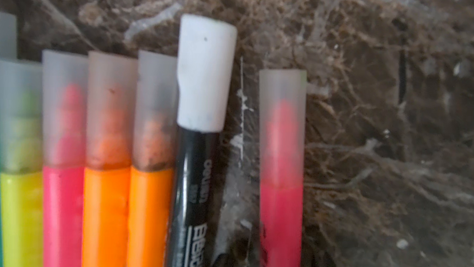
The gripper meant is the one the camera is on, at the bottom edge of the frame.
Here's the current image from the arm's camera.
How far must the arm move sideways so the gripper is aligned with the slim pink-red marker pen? 0.2 cm to the right
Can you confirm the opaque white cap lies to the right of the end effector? no
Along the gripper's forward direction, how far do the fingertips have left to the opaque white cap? 0.8 cm
